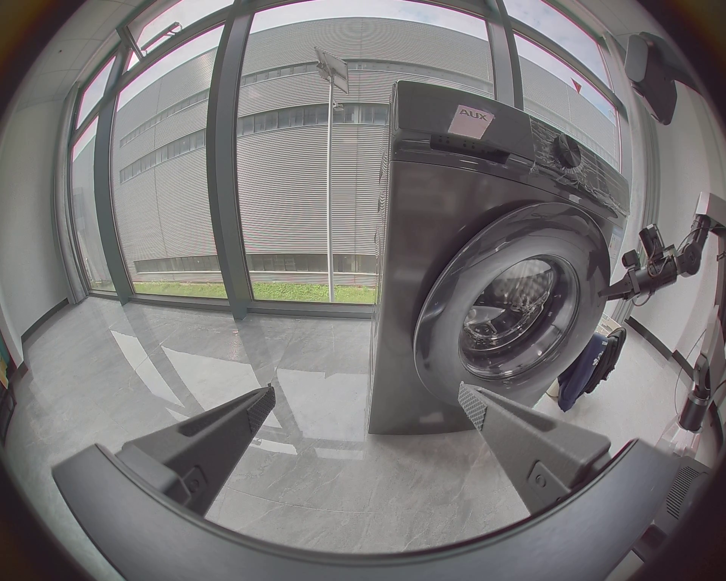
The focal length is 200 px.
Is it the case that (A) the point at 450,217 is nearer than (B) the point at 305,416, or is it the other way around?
(A) the point at 450,217

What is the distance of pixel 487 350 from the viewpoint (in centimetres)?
45.8

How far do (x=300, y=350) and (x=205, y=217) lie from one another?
99.9cm

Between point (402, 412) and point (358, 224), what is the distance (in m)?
0.881

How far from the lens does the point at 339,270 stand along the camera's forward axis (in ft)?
3.738

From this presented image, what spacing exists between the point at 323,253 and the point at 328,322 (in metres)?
0.400

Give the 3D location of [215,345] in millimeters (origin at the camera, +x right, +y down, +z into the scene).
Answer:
(-783, 294, 877)

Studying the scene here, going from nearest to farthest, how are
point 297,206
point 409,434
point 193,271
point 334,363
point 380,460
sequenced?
point 380,460
point 409,434
point 334,363
point 297,206
point 193,271

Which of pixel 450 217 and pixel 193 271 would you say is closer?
pixel 450 217

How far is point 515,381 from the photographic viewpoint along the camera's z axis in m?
0.403

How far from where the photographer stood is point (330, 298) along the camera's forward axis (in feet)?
3.969

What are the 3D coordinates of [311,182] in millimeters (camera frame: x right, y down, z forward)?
(-262, -555, 923)

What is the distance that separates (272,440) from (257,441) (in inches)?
2.00

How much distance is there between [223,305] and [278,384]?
0.788m

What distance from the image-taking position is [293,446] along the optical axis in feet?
1.626

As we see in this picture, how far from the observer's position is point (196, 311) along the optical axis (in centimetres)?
114.6

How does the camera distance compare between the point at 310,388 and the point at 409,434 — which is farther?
the point at 310,388

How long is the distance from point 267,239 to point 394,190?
39.91 inches

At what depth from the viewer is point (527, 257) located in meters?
0.269

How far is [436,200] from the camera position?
0.251 m

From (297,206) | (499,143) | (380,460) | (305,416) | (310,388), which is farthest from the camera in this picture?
(297,206)

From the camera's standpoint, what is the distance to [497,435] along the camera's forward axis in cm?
5.9

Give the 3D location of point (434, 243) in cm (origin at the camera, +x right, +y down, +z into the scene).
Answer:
(10.7, -6.9, 28.0)
